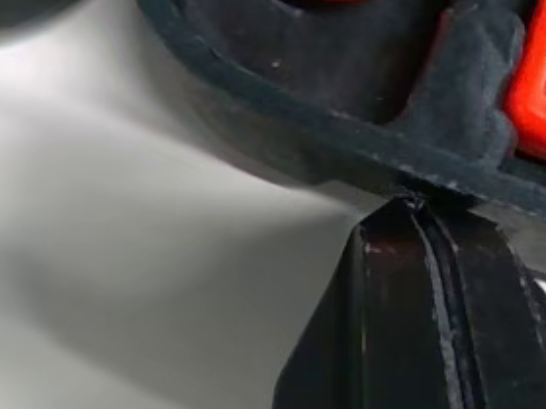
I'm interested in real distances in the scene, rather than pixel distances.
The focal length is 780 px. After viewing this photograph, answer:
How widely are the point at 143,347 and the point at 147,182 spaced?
0.96 inches

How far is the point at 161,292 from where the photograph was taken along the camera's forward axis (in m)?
0.110

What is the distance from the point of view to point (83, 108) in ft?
0.398

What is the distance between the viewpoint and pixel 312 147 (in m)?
0.099

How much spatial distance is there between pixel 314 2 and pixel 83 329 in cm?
6.0

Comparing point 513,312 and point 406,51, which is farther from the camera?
point 406,51

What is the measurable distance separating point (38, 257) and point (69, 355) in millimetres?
15

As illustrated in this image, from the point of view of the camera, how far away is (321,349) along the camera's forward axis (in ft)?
0.231

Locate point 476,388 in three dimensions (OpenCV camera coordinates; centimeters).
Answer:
(1.7, 1.5, 6.2)

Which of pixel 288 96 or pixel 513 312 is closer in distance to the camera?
pixel 513 312

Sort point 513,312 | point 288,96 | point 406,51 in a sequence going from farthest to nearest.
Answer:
point 406,51
point 288,96
point 513,312

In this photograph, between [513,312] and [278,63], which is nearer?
[513,312]

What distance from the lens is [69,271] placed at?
0.112m

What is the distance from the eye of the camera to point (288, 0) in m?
0.122

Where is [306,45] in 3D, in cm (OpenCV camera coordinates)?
(0.5, -2.5, 12.0)

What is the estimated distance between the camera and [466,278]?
7.3 cm

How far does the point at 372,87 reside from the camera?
0.120 metres

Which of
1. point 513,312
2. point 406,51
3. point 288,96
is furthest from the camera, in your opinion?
point 406,51

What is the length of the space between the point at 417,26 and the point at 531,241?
0.043 meters

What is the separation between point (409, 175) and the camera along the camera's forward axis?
0.301 feet

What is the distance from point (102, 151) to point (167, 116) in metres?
0.011

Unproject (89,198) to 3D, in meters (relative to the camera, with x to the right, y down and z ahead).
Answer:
(-0.027, -0.001, 0.116)

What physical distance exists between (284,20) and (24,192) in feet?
0.153
